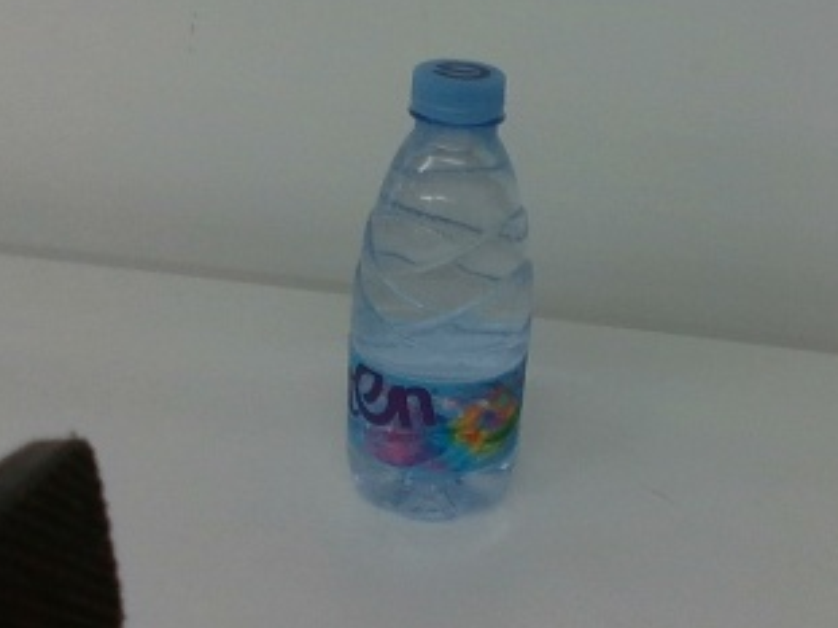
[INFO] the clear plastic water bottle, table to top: 16.4 centimetres.
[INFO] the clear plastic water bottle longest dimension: 16.2 centimetres.
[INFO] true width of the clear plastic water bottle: 6.1 centimetres.
